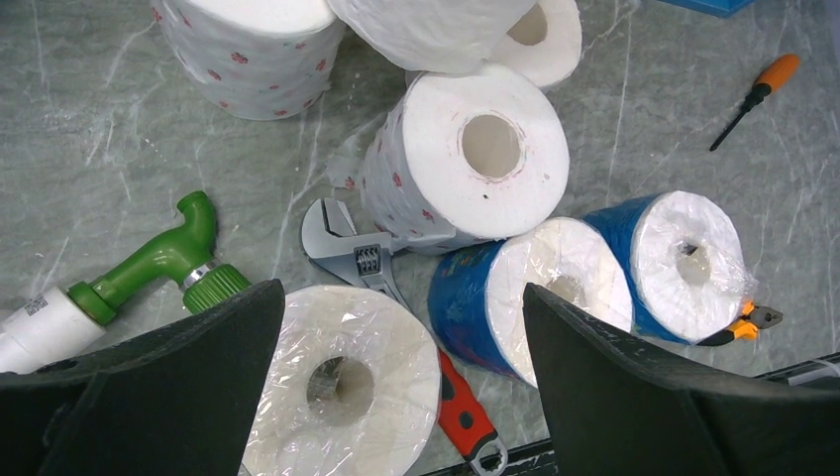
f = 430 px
<question>If fog creeps into the image from the bottom edge, which of the plastic-wrapped roll at <669, 232> or the pink-dotted roll at <255, 49> is swallowed first?</question>
<answer>The plastic-wrapped roll</answer>
<question>Suppose the plastic-wrapped roll at <669, 232> gets bumped rightward in the photo. Does that move it toward the centre?</question>
<answer>No</answer>
<question>To put a marker next to the plastic-wrapped roll at <669, 232> on the side farthest from the pink-dotted roll at <255, 49>, should it go on the left or right of the plastic-wrapped roll at <669, 232> in the photo?</question>
<answer>Right</answer>
<question>To keep the pink-dotted roll at <255, 49> in view, which half of the photo should you cover, the left or right?</question>
<answer>Right</answer>
